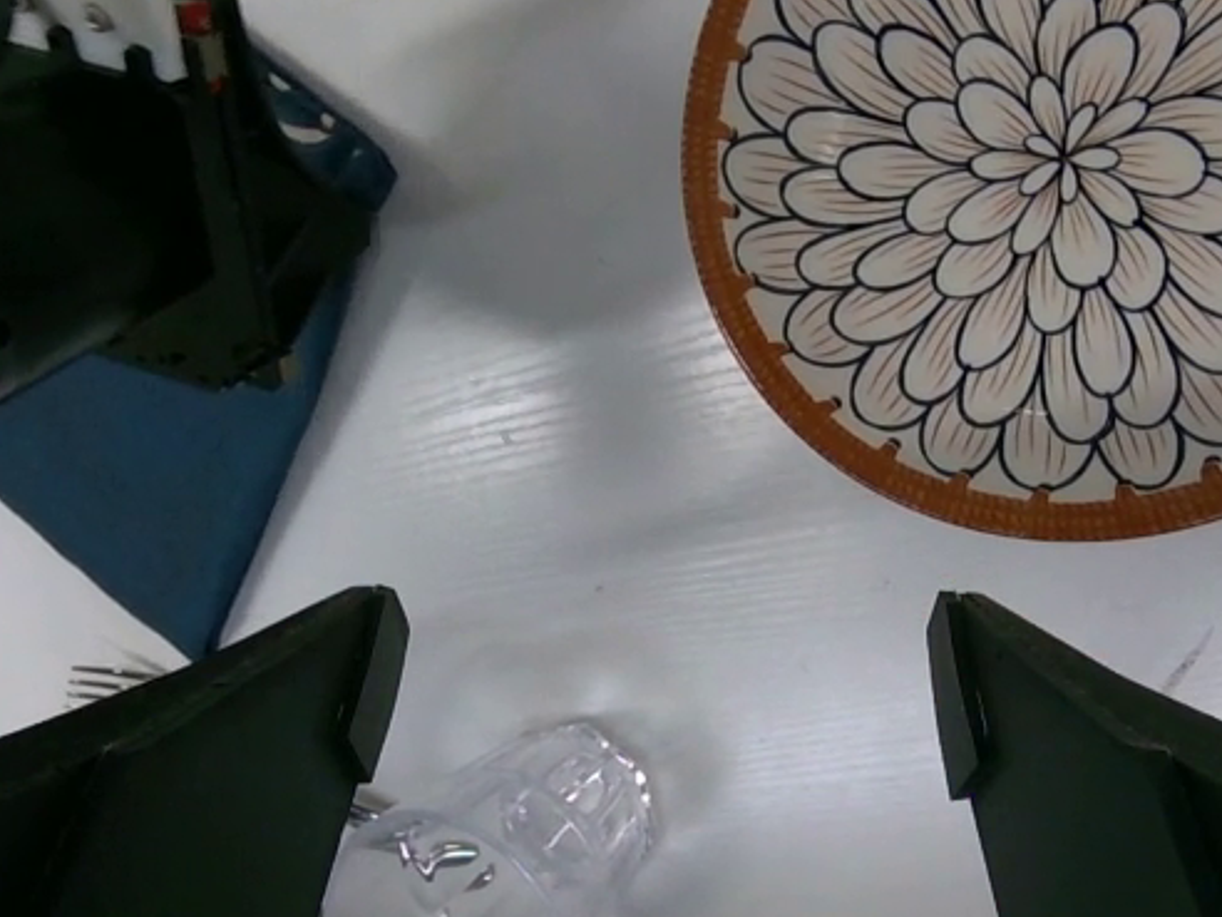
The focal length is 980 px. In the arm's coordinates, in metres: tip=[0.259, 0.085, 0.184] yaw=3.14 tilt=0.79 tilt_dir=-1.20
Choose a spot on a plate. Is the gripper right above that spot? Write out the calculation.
Plate: pixel (1079, 195)
Spot straight below the gripper: (845, 490)
Error right in the picture ≈ 0.057 m
Error up in the picture ≈ 0.081 m
Picture right, in the arm's axes = (cos(yaw), sin(yaw)) = (cos(3.14), sin(3.14)) = (-1.000, 0.002)
Picture up, in the arm's axes = (-sin(yaw), cos(yaw)) = (-0.002, -1.000)
Move = error right × picture right + error up × picture up = 0.057 × (-1.000, 0.002) + 0.081 × (-0.002, -1.000) = (-0.057, -0.081) m
Target = tip + move = (0.259, 0.085) + (-0.057, -0.081) = (0.202, 0.004) m
Distance to move = √((-0.057)² + (-0.081)²) = 0.099 m
Lined up (within 0.02 m)? 0.099 ≥ 0.02, so no
